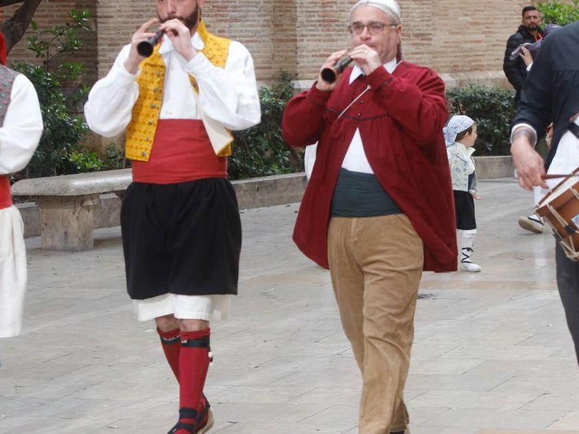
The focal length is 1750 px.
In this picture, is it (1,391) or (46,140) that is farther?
(46,140)

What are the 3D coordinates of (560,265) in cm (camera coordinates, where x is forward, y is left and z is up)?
(623, -97, -17)

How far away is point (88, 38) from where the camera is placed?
18398mm

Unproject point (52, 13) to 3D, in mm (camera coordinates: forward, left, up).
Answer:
(18684, 2548, 2184)

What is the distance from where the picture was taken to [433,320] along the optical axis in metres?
10.3

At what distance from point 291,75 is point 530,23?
18.7 ft

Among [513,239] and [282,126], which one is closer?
[282,126]

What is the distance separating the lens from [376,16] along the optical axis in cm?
649

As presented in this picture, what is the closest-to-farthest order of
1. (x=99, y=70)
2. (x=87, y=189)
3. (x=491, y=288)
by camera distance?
(x=491, y=288), (x=87, y=189), (x=99, y=70)

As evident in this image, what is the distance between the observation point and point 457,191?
38.7ft

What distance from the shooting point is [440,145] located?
6.64 meters

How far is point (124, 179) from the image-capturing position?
14.2m

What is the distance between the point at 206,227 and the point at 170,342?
1.69 feet

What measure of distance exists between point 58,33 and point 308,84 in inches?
149

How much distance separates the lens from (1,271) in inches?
260

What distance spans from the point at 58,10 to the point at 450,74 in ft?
24.3

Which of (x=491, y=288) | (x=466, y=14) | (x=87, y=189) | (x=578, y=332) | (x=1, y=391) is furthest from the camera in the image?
(x=466, y=14)

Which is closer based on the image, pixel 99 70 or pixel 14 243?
pixel 14 243

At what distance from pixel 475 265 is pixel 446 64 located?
1217 centimetres

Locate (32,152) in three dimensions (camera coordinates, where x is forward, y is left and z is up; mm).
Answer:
(6597, 972, 242)

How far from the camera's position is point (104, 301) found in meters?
11.3

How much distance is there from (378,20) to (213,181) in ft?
2.95

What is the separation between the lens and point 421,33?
76.6ft
